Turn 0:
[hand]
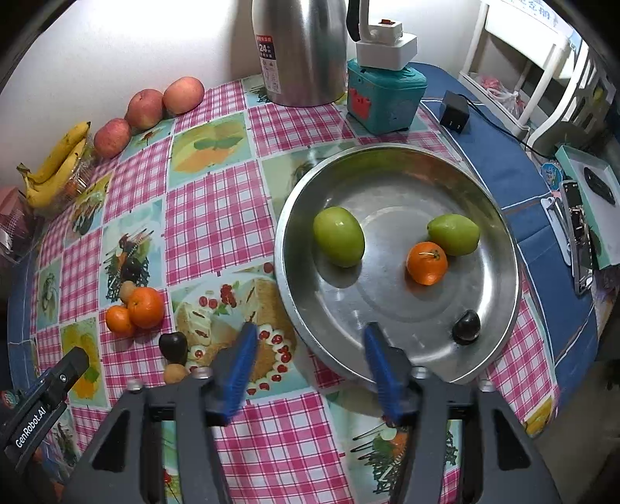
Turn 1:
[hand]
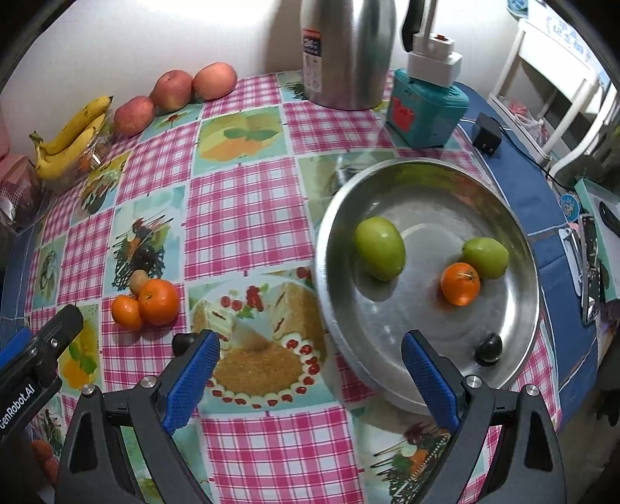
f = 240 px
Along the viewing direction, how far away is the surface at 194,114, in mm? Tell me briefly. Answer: Roughly 288 mm.
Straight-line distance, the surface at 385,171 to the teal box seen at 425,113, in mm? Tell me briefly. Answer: About 97 mm.
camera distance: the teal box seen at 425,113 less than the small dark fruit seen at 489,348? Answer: No
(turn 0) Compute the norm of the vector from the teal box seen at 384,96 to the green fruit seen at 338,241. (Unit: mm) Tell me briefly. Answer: Estimated: 177 mm.
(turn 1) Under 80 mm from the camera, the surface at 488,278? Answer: No
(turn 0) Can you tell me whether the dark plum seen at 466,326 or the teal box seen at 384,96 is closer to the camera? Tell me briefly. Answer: Closer: the dark plum
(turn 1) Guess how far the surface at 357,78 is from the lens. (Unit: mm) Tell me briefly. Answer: Estimated at 233 mm.
